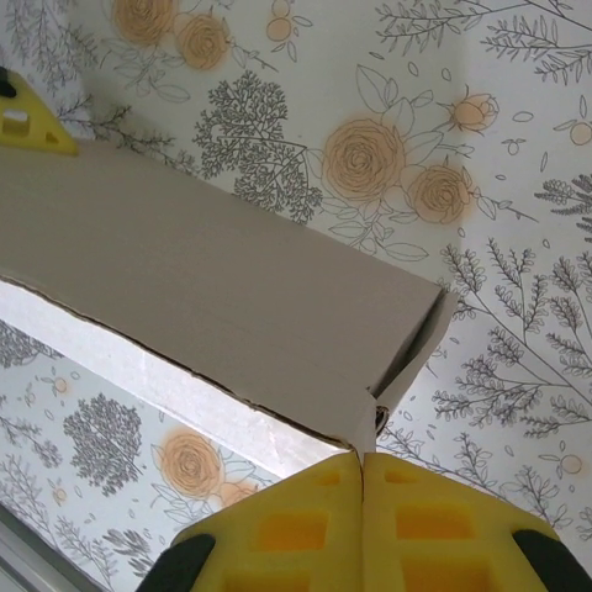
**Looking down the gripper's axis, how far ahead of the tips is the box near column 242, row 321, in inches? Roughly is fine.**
2 inches

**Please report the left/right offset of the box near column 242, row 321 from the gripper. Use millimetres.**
33 millimetres left

